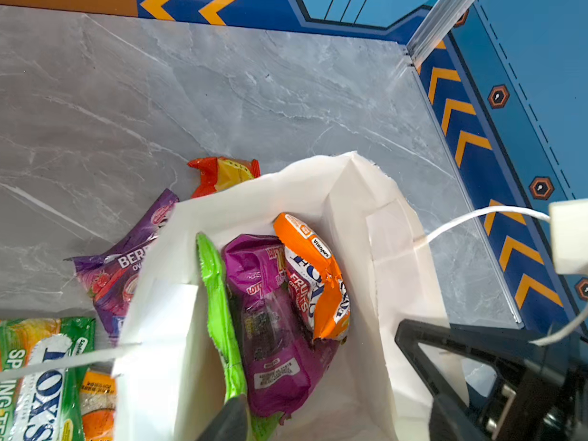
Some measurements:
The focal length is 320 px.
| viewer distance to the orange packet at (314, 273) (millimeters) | 256 |
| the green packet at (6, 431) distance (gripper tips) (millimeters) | 356 |
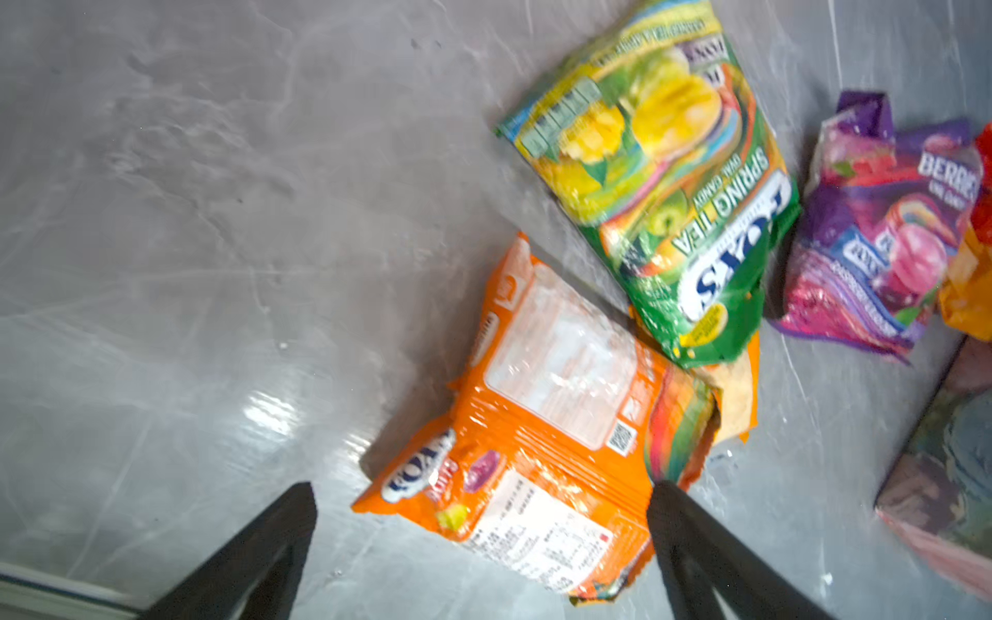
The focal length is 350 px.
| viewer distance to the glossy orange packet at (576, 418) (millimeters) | 148 |
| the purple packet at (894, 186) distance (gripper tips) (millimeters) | 280 |
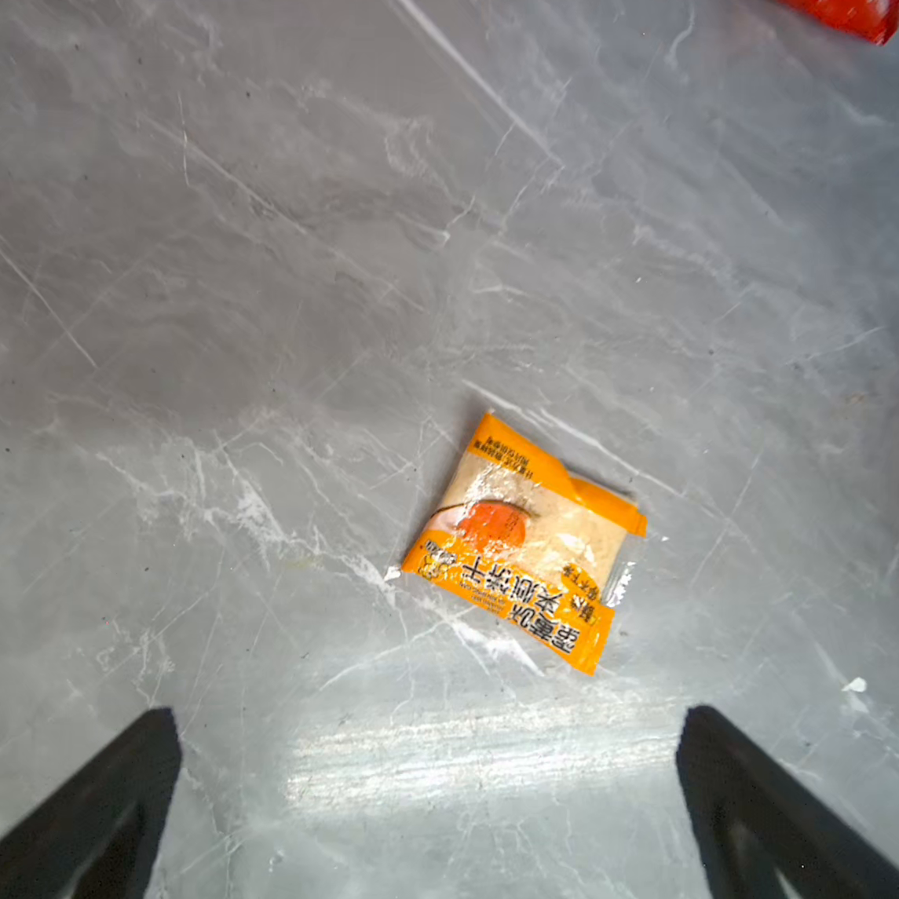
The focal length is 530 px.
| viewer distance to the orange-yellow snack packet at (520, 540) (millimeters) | 235 |
